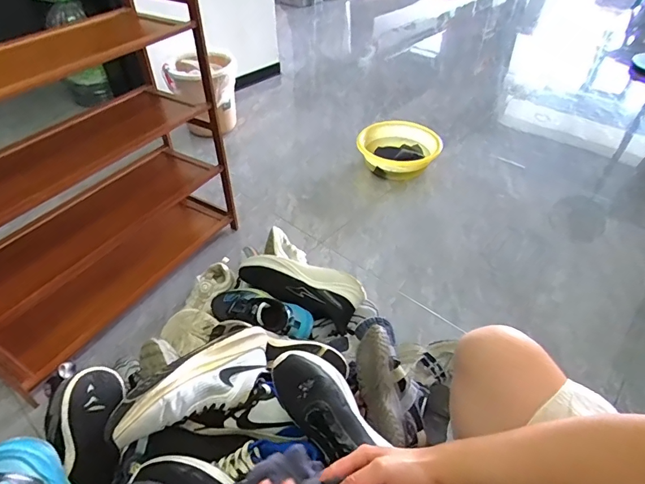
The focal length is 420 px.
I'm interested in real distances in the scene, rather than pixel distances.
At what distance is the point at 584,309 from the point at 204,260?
1.006 metres

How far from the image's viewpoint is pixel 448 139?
165.0 cm

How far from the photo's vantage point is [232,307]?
0.891 metres

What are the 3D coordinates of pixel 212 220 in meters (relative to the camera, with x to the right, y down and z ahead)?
(-0.321, -0.064, 1.227)

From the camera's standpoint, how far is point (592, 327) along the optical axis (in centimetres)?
101.7

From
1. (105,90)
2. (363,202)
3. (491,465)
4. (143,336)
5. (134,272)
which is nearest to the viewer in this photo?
(491,465)

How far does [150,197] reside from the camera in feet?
3.775

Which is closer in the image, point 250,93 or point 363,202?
point 363,202

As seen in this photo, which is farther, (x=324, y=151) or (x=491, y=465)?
(x=324, y=151)

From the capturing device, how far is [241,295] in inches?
35.86

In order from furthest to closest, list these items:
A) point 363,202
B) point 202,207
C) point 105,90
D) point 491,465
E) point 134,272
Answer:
1. point 105,90
2. point 363,202
3. point 202,207
4. point 134,272
5. point 491,465

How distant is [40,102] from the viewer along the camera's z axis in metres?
1.658

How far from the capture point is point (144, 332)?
100.8 centimetres

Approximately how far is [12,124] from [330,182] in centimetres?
123.3

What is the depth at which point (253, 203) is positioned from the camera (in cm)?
137.9

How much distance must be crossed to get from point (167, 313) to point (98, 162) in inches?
16.18

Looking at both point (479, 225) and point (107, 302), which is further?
point (479, 225)

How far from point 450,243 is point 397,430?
25.24 inches

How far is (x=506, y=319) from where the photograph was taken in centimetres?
105.1

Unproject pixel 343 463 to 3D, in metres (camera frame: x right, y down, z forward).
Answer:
(0.023, 0.232, 0.442)

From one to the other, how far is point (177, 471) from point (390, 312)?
59.4cm

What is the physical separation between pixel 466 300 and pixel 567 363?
0.846ft

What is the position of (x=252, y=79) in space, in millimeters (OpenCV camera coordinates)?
(-350, -811, 2101)
